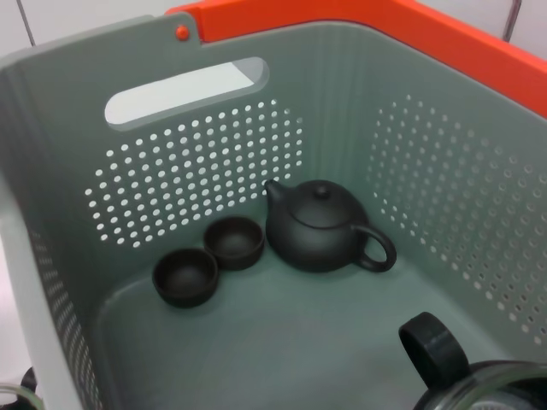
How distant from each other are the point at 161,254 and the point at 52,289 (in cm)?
16.8

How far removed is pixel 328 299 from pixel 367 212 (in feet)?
0.275

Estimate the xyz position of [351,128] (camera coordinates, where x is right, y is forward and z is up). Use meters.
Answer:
(0.055, 0.393, 0.060)

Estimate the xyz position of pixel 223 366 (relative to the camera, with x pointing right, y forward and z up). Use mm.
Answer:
(-37, 344, -105)

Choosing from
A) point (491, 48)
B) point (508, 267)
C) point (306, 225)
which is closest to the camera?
point (491, 48)

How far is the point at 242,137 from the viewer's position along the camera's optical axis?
37.4 centimetres

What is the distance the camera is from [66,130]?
0.299 metres

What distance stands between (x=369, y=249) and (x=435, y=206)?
70mm

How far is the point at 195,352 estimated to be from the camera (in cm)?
35.2

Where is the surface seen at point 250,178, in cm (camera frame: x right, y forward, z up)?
(-2.2, 40.2, 2.2)

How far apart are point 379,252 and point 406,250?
0.066 feet

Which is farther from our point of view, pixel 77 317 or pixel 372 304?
pixel 372 304

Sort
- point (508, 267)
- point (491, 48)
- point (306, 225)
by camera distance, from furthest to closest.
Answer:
1. point (306, 225)
2. point (508, 267)
3. point (491, 48)

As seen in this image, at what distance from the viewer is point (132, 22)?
0.292 metres

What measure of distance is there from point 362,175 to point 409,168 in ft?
0.180

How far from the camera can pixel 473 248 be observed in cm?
33.9

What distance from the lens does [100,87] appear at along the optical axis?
0.298 m

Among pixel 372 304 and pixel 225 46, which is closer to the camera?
pixel 225 46

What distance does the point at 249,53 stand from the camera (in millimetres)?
336

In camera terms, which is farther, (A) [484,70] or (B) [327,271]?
(B) [327,271]

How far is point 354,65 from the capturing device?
0.358 m

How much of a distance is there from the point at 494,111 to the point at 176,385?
25.3 centimetres

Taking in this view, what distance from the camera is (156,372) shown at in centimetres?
34.1
